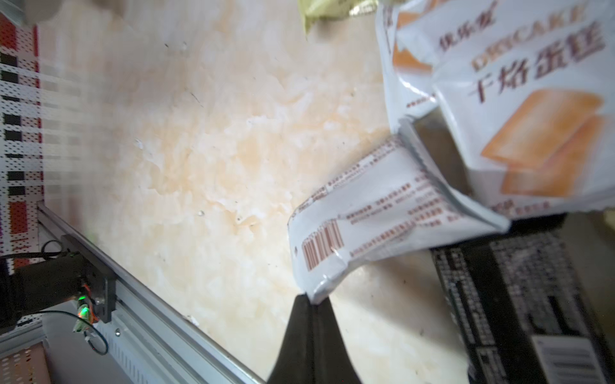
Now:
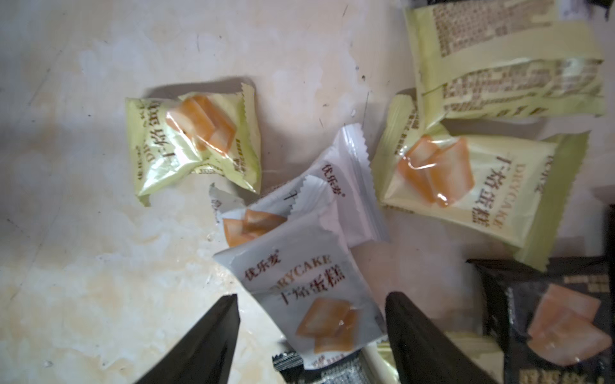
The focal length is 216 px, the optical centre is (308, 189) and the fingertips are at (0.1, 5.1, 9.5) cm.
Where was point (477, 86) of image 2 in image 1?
out of view
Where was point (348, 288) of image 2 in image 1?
[602, 72]
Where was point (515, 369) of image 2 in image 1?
out of view
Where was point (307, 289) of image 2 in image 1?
[528, 69]
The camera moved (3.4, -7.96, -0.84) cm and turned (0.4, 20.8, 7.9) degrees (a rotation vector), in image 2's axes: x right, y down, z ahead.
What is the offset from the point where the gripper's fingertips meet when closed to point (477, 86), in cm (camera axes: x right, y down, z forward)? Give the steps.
Match in image 1: out of view, so can't triangulate
Estimated depth ~ 8.1 cm
Right of the camera ~ 6.3 cm
Down from the camera ~ -3.6 cm
From the fingertips = (right, down, depth) - fingertips = (6.3, -3.6, 8.1) - (0.1, 5.1, 9.5) = (6.2, -8.7, -1.4) cm
If I closed now, would that point be between the fingertips? no
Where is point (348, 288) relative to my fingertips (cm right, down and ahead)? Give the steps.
Match in image 1: (602, 72)
Lens distortion: small
With the camera's turn undone = (602, 72) rotated by (-0.4, -20.8, -7.9) degrees = (436, 84)
Shift in y = 84 - 288 = -204 px
Pixels from centre = 84 - 189 = -105 px
Depth = (focal length * move down - pixels from centre * move ahead) / shift = (216 * (-7.96) - (-105) * (-0.84)) / (-204) = (-1719.36 - 88.2) / (-204) = -1807.56 / (-204) = 8.9 cm
Right of the camera ~ 1.6 cm
Down from the camera ~ 3.8 cm
From the fingertips = (right, down, depth) - fingertips = (1.6, 3.8, 8.9) - (0.1, 5.1, 9.5) = (1.5, -1.3, -0.6) cm
If I closed now, would that point be between the fingertips? maybe
